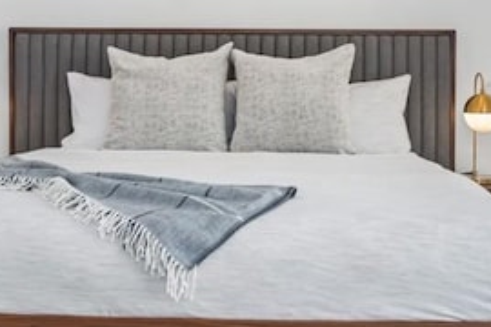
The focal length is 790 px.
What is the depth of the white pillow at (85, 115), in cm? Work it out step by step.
Edges: (88, 75), (82, 148)
Actual span ≈ 35.0 cm
Apparent span = √((88 − 82)² + (148 − 75)²) = 73 px
Distance = focal length × actual span ÷ apparent span = 790 × 35.0 ÷ 73 = 378.8 cm
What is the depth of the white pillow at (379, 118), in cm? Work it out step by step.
Edges: (380, 79), (380, 154)
Actual span ≈ 34.7 cm
Apparent span = 154 − 79 = 75 px
Distance = focal length × actual span ÷ apparent span = 790 × 34.7 ÷ 75 = 365.5 cm
